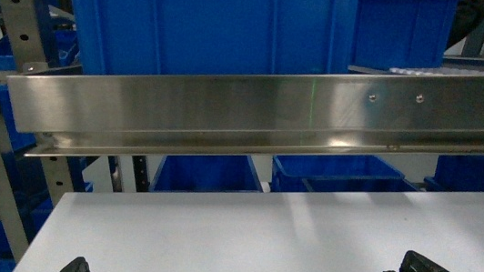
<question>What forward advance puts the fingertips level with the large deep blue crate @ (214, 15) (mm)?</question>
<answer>About 386 mm.</answer>
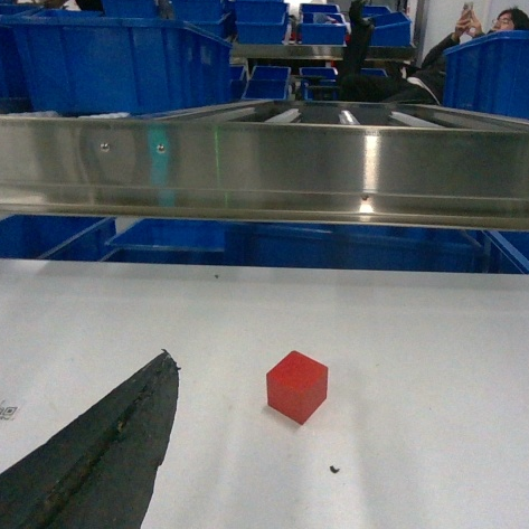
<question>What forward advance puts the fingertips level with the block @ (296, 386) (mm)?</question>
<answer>About 169 mm.</answer>
